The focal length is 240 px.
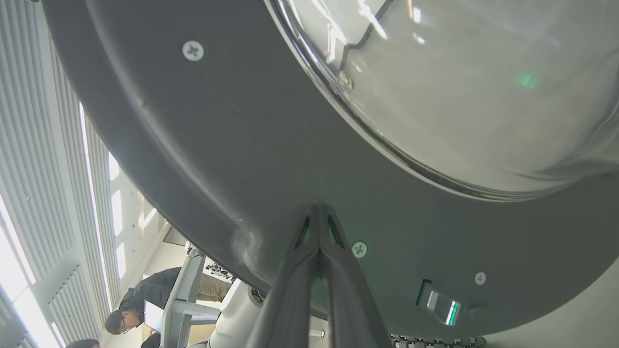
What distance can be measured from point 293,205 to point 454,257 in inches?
3.80

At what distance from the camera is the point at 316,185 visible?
11.5 cm

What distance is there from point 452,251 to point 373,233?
5.1 centimetres

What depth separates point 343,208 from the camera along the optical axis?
118mm

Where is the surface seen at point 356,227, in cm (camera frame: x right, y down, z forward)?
(2.3, 2.7, 12.1)

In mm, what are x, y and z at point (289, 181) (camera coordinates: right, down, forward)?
(-9, 3, 112)

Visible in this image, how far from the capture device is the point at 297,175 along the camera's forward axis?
113 mm

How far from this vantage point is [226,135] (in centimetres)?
10.6

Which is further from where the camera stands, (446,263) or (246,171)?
(446,263)

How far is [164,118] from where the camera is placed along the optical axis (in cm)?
10.1

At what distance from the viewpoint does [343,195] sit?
11.8cm

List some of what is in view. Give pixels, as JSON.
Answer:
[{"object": "glass", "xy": [465, 69]}]

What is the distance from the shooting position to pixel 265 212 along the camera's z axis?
0.111 metres

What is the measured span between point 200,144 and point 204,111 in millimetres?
14

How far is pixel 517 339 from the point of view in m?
0.419

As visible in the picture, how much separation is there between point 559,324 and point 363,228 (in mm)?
526
